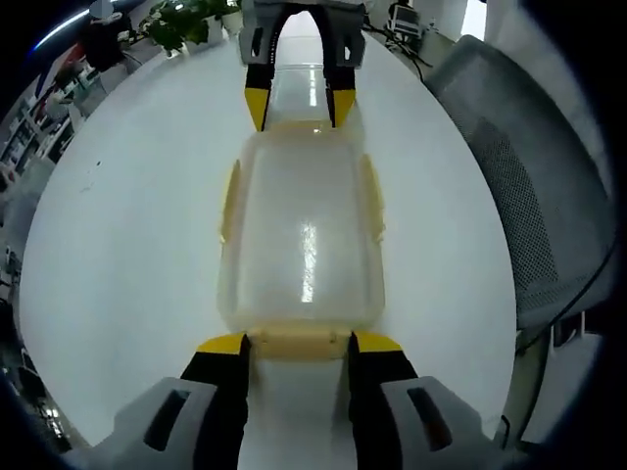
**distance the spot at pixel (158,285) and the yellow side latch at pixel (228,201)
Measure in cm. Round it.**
~10 cm

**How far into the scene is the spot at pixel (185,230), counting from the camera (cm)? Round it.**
~16 cm

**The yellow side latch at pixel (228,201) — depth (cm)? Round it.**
~16 cm

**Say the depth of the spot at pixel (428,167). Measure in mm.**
~178 mm

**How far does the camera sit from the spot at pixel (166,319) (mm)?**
~130 mm

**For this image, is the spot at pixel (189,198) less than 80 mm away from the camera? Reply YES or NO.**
NO

